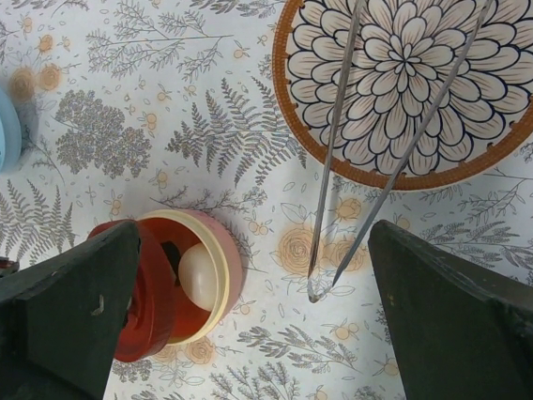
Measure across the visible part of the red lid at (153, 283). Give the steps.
Actual span ≈ 8.3 cm
Edges: (141, 357), (160, 244)
Apparent span = √((160 − 141)² + (357 − 244)²) = 115 px
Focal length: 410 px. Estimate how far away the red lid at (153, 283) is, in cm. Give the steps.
Depth = focal length × actual span / apparent span = 410 × 8.3 / 115 = 29.6 cm
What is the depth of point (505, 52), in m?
0.295
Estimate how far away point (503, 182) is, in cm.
30.8
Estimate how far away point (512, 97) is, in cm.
28.9
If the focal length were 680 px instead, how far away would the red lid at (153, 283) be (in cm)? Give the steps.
Depth = focal length × actual span / apparent span = 680 × 8.3 / 115 = 49.1 cm
